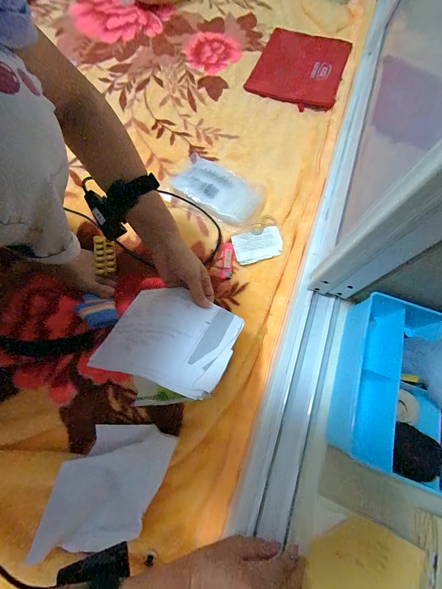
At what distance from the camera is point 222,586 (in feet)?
0.854

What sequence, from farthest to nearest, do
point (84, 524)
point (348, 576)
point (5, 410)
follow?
point (5, 410) → point (84, 524) → point (348, 576)

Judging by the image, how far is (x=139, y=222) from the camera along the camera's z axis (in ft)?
1.194

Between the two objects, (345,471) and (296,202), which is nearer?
(345,471)

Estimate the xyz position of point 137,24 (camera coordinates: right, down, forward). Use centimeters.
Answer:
(-25.2, -81.9, 77.2)

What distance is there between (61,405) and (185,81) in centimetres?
83.7

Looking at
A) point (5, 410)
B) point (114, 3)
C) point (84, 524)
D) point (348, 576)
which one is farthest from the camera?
point (114, 3)

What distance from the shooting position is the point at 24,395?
1.399ft

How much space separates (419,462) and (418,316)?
0.206 meters

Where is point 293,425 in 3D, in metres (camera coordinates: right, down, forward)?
(0.120, 0.217, 0.423)

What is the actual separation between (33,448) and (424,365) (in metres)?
0.590

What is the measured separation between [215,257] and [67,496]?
451 millimetres

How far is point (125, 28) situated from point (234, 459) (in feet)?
3.905

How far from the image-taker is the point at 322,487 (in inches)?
14.39

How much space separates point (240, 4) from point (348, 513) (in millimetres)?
1309

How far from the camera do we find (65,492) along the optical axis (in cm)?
36.6

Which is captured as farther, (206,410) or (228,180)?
(228,180)

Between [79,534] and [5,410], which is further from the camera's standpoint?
[5,410]

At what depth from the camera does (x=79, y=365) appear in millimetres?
433

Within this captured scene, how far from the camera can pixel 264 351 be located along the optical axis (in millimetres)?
466

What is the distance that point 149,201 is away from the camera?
35.5 centimetres

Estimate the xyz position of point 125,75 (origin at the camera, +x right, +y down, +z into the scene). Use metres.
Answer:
(-0.264, -0.605, 0.702)

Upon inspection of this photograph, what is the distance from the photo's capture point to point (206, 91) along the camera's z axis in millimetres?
707
